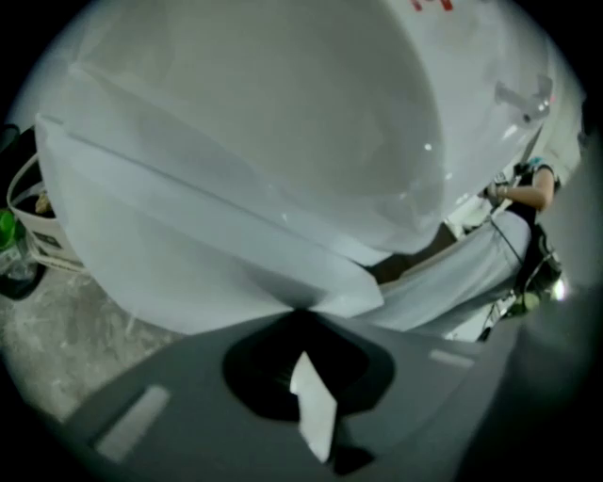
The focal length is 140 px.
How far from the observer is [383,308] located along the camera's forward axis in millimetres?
440

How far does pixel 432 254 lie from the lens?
573mm

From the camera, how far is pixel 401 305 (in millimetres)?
405

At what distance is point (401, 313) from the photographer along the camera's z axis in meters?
0.40

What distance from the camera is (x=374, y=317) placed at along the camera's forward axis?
0.45 m
